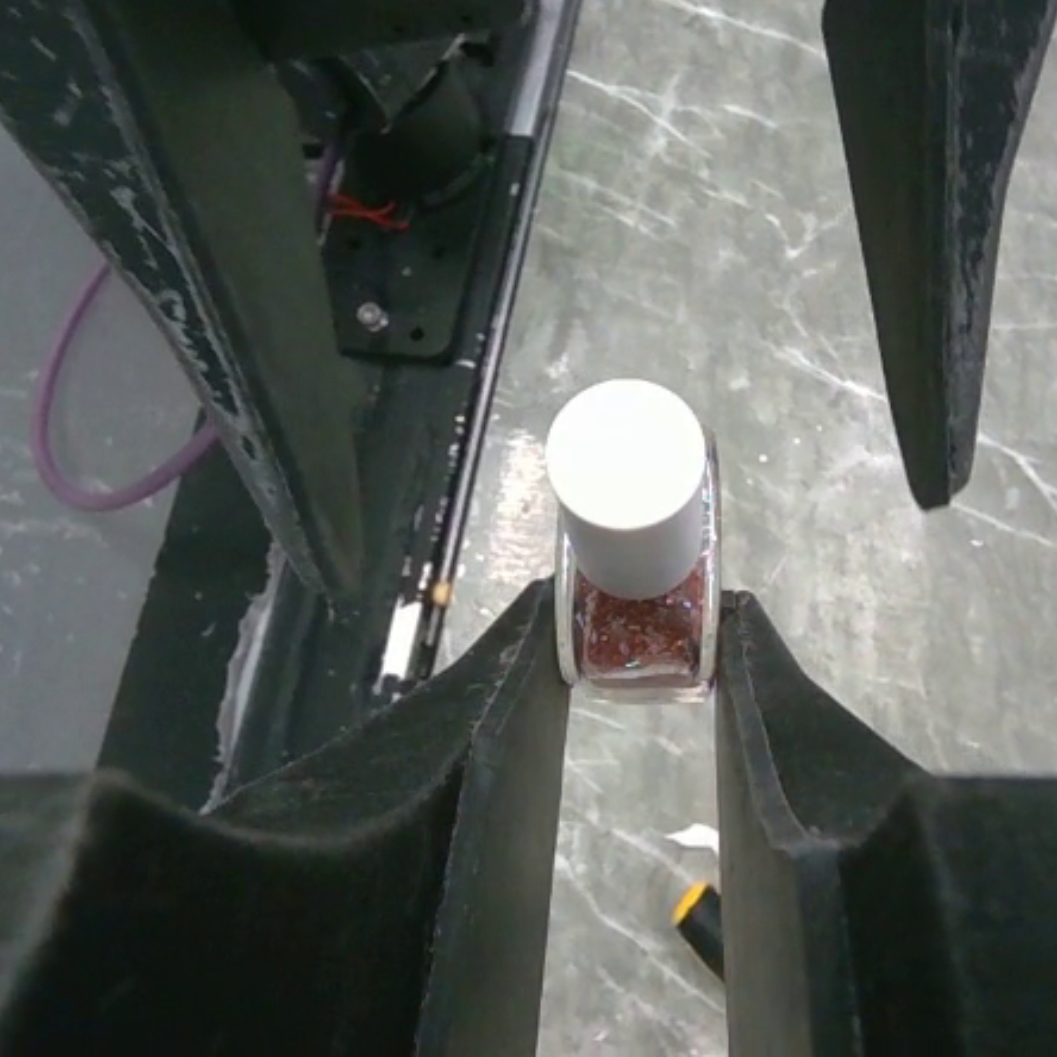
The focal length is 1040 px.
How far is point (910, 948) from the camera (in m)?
0.035
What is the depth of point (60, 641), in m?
0.424
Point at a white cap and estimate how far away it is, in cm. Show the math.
Pixel: (624, 443)
Edges: (553, 489), (701, 489)
Size in the image = 701 − 553 = 148 px
True size ≈ 1.4 cm
Depth = focal length × true size / size in the image = 1040 × 1.4 / 148 = 9.8 cm
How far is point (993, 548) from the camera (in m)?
0.400
